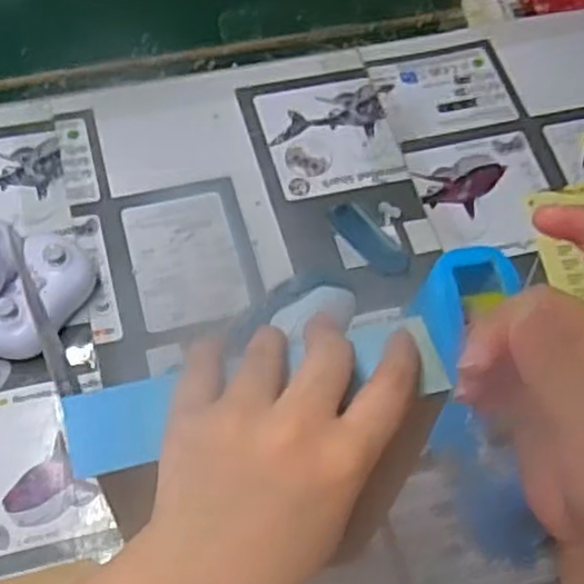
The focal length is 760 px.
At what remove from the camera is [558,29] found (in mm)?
858

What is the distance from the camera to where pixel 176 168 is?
71.9 cm

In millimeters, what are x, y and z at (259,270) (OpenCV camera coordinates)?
(-28, -16, 661)

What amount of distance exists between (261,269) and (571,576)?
1.366 ft

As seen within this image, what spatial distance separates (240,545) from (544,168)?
59.4cm

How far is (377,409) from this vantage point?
256mm

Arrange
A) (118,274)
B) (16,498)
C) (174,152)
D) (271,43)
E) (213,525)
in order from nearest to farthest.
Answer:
(213,525) < (16,498) < (118,274) < (174,152) < (271,43)

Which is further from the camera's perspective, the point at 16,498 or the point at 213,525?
the point at 16,498

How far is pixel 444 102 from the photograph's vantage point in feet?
2.578

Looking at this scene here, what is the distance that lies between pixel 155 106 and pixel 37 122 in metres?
0.114

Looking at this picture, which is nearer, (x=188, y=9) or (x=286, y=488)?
(x=286, y=488)

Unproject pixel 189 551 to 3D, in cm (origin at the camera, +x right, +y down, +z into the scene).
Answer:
(-3.4, 8.7, 24.5)

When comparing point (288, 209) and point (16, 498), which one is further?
point (288, 209)

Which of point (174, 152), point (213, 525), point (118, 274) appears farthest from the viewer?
point (174, 152)

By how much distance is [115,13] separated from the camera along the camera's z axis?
82.7 centimetres

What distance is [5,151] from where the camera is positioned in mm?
719

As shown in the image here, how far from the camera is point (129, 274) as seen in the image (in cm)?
65.7

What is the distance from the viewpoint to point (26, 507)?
53.7cm

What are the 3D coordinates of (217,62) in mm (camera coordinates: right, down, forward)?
(-76, -227, 796)

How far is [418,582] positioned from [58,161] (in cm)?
48.6

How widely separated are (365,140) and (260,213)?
13.2cm

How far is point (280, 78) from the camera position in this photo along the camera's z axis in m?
0.788

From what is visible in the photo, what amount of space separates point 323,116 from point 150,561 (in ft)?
1.905
